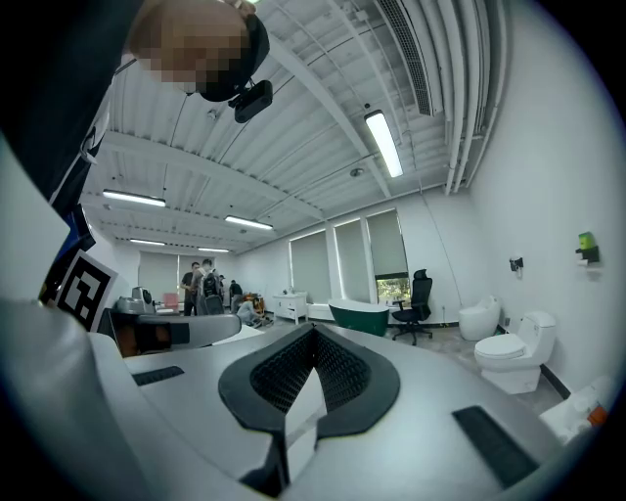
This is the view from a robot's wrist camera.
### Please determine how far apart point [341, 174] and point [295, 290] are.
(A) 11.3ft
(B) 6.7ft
(A)

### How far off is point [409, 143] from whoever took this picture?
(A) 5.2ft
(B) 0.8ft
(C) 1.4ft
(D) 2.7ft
(A)

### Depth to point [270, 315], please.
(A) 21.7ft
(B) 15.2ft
(B)

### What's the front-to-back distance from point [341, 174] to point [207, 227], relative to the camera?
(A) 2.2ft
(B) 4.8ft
(B)

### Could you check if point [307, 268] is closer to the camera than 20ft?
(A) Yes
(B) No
(A)

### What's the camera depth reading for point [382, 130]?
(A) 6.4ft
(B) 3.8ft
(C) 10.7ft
(B)

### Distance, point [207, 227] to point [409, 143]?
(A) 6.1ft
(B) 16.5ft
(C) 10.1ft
(B)

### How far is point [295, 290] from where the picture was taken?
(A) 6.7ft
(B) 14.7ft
(B)

